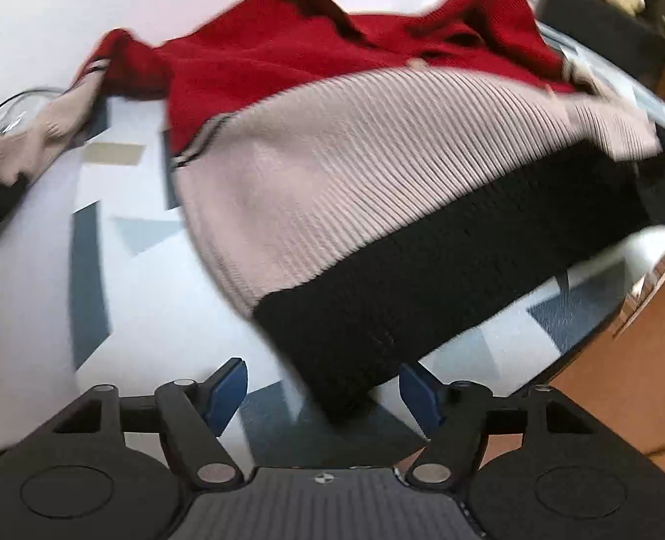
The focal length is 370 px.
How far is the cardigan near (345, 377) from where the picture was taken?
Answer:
18 cm
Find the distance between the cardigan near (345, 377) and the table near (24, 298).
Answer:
24 cm
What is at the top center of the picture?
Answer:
It is a knitted garment with red, beige and black sections.
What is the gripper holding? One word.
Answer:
Nothing
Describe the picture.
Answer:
A red, beige and black knitted garment lies spread out on a surface with a geometric pattern, with a black two-fingered gripper in the foreground.
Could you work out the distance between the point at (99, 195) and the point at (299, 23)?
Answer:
34 cm
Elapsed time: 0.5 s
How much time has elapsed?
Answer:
The elapsed time is 0.5 s.
